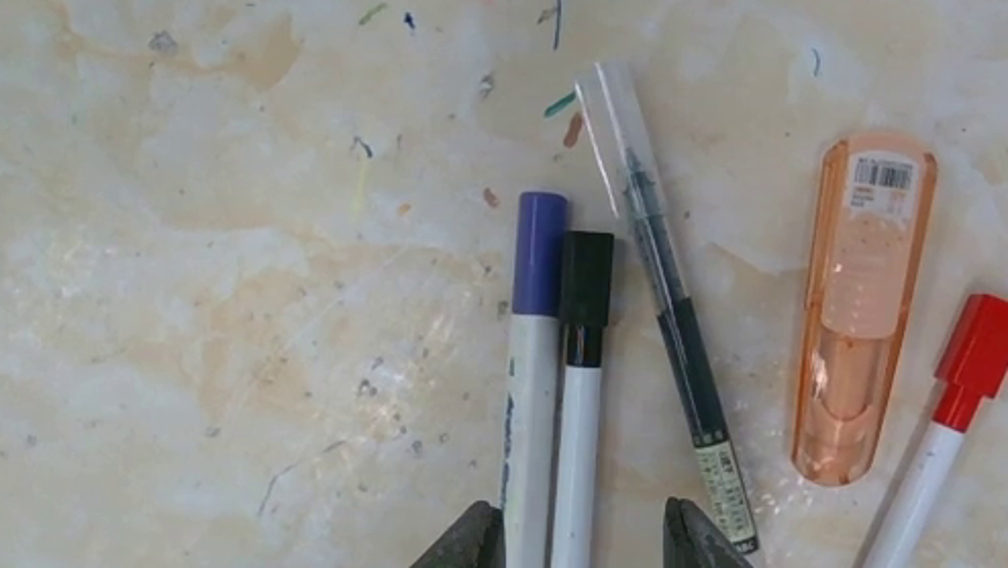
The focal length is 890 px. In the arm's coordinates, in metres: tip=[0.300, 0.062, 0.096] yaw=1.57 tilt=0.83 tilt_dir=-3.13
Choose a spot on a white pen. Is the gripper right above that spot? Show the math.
White pen: at (586, 250)
Where the gripper would land: (594, 469)
Error right in the picture ≈ -0.002 m
Error up in the picture ≈ 0.055 m
Picture right, in the arm's axes = (cos(yaw), sin(yaw)) = (cos(1.57), sin(1.57)) = (0.001, 1.000)
Picture up, in the arm's axes = (-sin(yaw), cos(yaw)) = (-1.000, 0.001)
Move = error right × picture right + error up × picture up = -0.002 × (0.001, 1.000) + 0.055 × (-1.000, 0.001) = (-0.055, -0.002) m
Target = tip + move = (0.300, 0.062) + (-0.055, -0.002) = (0.245, 0.060) m
Length of the move = √((-0.055)² + (-0.002)²) = 0.055 m
Lined up (within 0.02 m)? 0.055 ≥ 0.02, so no
